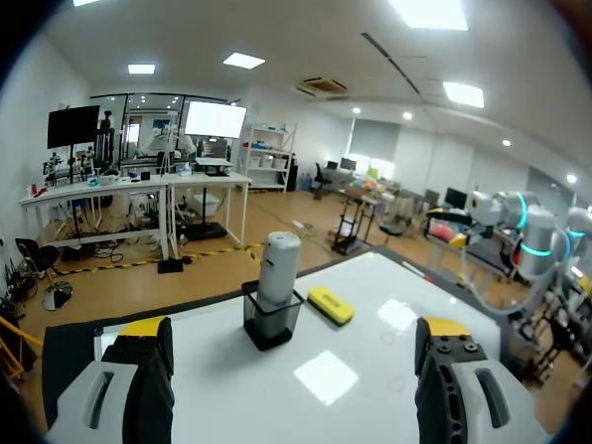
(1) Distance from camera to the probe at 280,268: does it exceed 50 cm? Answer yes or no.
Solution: No
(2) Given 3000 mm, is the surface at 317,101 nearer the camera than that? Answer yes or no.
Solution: No
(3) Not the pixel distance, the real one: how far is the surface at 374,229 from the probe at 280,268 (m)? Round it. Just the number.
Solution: 3.53
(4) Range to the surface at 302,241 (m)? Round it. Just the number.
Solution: 2.66
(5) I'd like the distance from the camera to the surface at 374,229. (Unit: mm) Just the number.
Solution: 3506
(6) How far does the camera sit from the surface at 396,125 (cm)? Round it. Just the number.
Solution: 453
